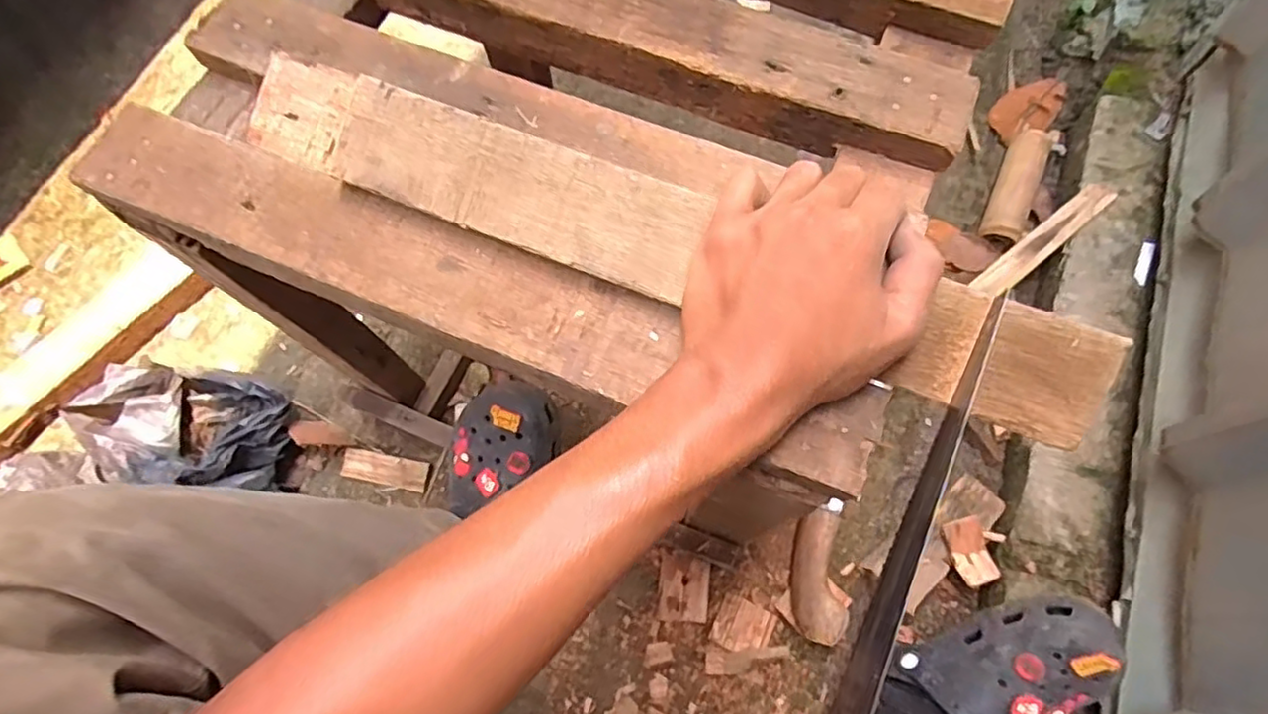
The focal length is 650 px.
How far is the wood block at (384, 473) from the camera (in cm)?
73.7
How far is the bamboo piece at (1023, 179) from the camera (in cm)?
84.8
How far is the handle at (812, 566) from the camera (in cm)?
67.5
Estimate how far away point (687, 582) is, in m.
0.68
